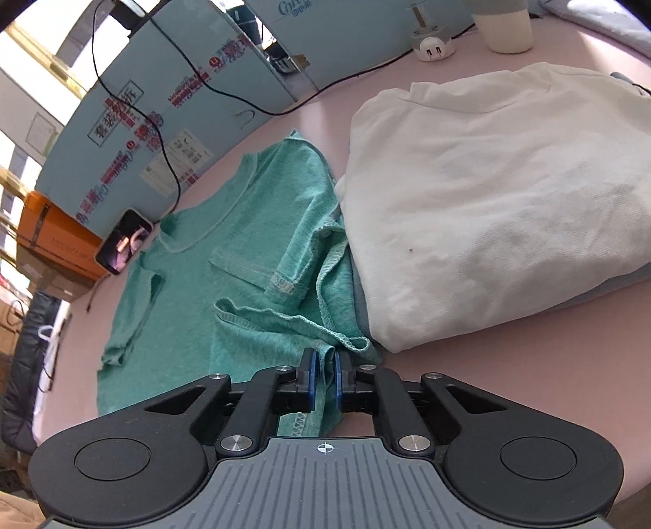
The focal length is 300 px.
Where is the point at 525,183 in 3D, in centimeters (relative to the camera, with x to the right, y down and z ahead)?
(9.5, -4.6, 11.8)

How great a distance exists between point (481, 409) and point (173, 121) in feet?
1.736

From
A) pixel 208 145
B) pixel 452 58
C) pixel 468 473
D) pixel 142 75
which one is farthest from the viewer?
pixel 208 145

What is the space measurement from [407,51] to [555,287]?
428mm

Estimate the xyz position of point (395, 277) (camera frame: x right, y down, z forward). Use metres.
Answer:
(0.032, -0.001, 0.142)

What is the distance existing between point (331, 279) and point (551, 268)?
0.120 metres

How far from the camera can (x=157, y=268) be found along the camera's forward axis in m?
0.405

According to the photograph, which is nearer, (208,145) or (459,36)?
(459,36)

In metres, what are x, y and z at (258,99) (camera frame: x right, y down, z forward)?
(-0.109, -0.288, 0.416)

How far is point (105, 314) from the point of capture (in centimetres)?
49.4

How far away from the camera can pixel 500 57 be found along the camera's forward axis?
9.56 inches

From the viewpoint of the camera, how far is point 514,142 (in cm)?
13.2

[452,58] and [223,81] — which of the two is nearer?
[452,58]

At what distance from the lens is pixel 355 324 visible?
0.161 m

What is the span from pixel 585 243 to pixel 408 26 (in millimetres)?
417

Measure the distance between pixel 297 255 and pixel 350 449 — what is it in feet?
0.556

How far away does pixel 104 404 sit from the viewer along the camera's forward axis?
0.330 meters

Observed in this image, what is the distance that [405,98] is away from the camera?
18.6 centimetres

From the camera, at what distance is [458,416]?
2.52 inches

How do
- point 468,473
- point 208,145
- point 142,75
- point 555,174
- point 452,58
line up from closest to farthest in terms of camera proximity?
1. point 468,473
2. point 555,174
3. point 452,58
4. point 142,75
5. point 208,145

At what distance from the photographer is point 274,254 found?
0.853 ft

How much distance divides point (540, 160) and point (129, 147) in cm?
55.5

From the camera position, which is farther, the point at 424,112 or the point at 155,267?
the point at 155,267
